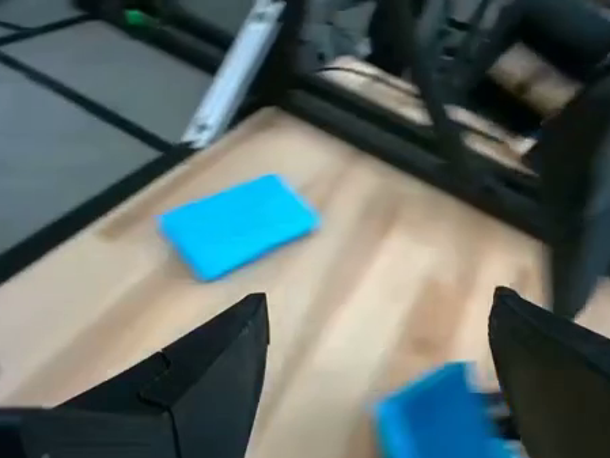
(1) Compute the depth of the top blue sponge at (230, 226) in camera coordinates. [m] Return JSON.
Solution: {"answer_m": 0.33}
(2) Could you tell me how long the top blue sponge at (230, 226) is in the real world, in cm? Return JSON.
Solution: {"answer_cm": 11}
